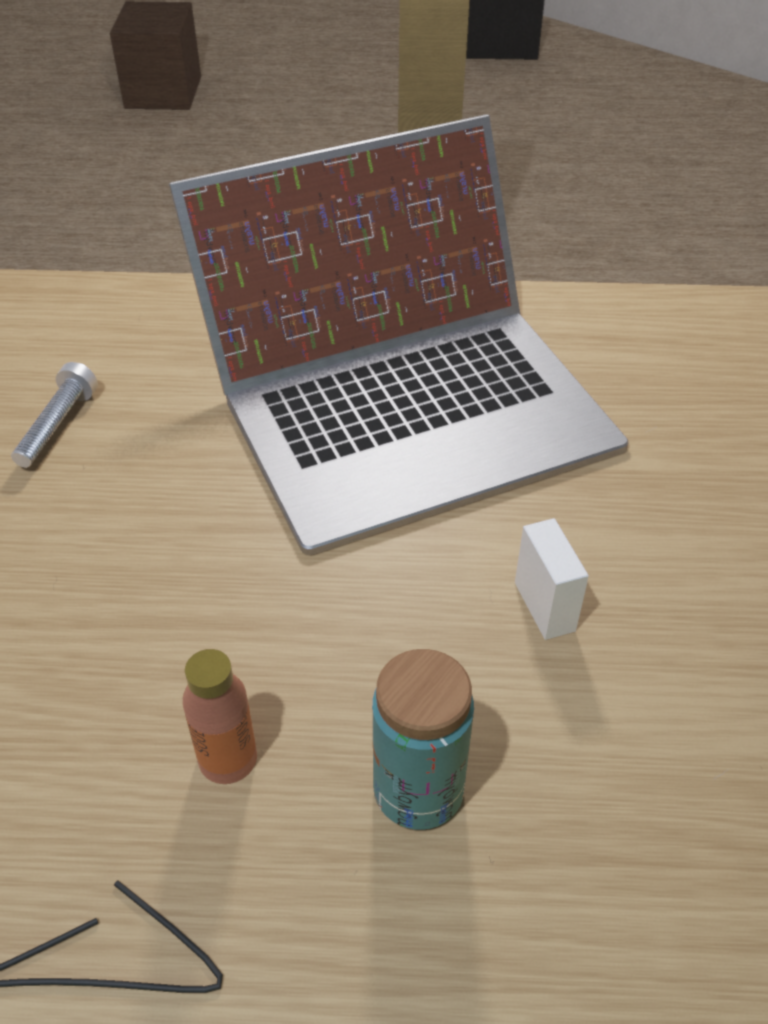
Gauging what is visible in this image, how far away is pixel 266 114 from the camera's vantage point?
337.0cm

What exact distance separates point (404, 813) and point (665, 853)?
18.2 centimetres

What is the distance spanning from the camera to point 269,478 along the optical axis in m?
0.933

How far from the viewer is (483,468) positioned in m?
0.942

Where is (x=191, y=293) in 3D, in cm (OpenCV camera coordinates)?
(-21.3, -24.1, 114.2)

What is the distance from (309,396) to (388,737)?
1.483ft

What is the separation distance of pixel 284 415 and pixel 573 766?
43.3 centimetres

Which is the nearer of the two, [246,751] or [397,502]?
[246,751]

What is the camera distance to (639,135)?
328.0cm

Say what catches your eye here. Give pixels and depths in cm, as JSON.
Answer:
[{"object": "laptop", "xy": [380, 333], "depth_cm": 105.0}, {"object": "box", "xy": [550, 578], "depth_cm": 78.3}]

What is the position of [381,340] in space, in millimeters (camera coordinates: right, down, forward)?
(-3, -175, 1052)

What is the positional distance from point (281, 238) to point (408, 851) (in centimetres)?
58.1

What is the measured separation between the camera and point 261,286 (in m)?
0.996

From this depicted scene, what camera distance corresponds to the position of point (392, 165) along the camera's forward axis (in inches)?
39.80

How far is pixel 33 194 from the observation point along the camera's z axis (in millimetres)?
3037

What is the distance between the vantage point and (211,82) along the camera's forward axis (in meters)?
3.523

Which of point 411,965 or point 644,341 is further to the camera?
point 644,341
